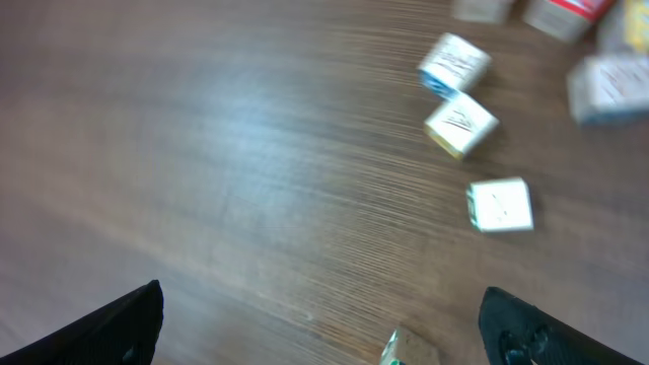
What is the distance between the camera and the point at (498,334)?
8.5 centimeters
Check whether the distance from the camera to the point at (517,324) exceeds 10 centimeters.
nope
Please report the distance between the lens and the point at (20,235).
36.3 centimeters
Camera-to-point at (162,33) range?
33.2 centimeters
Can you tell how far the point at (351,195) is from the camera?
26.2 centimeters
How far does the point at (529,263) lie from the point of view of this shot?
22.3 centimeters
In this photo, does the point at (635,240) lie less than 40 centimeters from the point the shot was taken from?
yep
